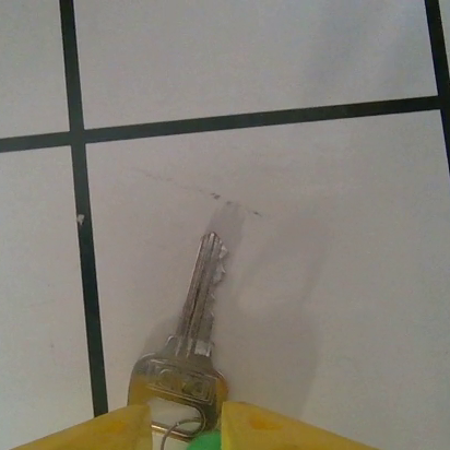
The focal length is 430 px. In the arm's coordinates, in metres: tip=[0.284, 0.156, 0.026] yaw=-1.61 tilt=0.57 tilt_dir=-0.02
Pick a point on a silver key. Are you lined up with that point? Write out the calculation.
Silver key: pixel (200, 295)
Going straight down, the gripper lands at: (187, 412)
Gap right in the picture ≈ 0.004 m
Gap up in the picture ≈ 0.028 m
Picture right, in the arm's axes = (cos(yaw), sin(yaw)) = (cos(-1.61), sin(-1.61)) = (-0.039, -0.999)
Picture up, in the arm's axes = (-sin(yaw), cos(yaw)) = (0.999, -0.039)
Move = gap right × picture right + gap up × picture up = 0.004 × (-0.039, -0.999) + 0.028 × (0.999, -0.039) = (0.028, -0.005) m
Goal = tip + move = (0.284, 0.156) + (0.028, -0.005) = (0.312, 0.151) m
Length of the move = √(0.028² + (-0.005)²) = 0.028 m
Lined up (within 0.02 m)? 0.028 ≥ 0.02, so no
